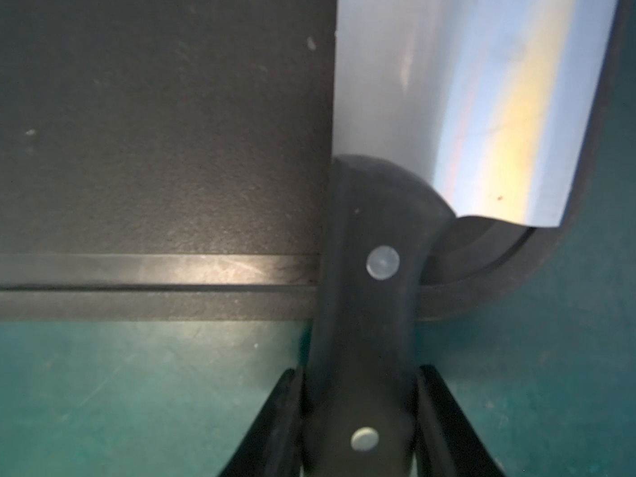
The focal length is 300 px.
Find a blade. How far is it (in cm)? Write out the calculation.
Location: (473, 131)
Edge pixels: (334, 84), (593, 94)
Apparent size = √((593 - 334)² + (94 - 84)²) = 259 px
Actual size ≈ 6.8 cm
Depth = focal length × actual size / apparent size = 300 × 6.8 / 259 = 7.9 cm
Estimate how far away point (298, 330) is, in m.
0.097
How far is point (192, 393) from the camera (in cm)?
10.1
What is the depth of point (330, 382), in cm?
7.4
